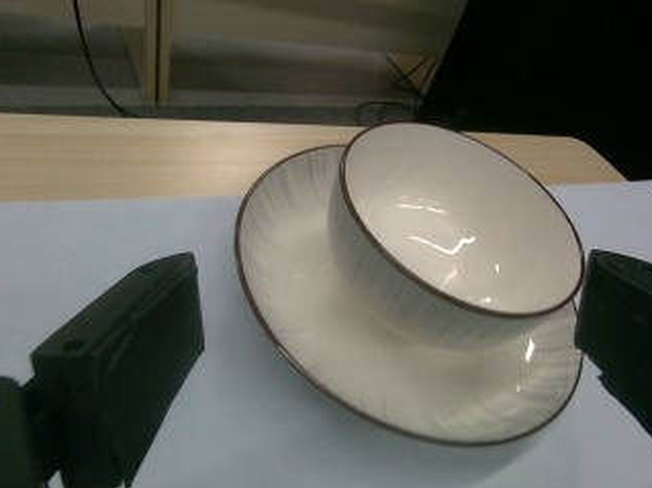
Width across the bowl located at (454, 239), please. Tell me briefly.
Something like 0.101 m.

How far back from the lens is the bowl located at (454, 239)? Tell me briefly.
0.228 m.

